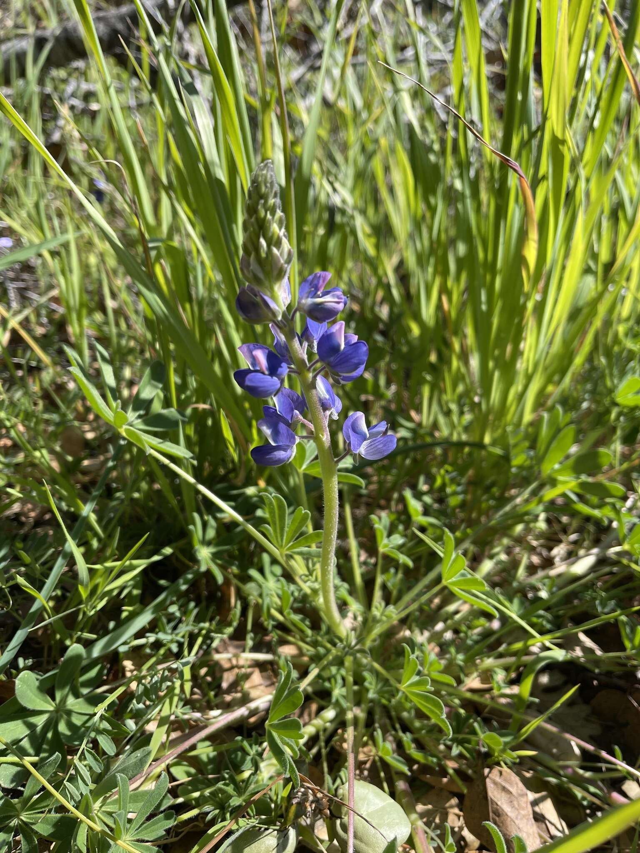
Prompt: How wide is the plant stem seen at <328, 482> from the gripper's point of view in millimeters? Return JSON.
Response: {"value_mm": 5}

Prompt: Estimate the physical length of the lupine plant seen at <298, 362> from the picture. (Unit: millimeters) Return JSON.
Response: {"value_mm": 162}

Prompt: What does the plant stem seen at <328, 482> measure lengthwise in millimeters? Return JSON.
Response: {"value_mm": 115}

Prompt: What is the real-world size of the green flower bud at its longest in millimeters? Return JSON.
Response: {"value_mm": 43}

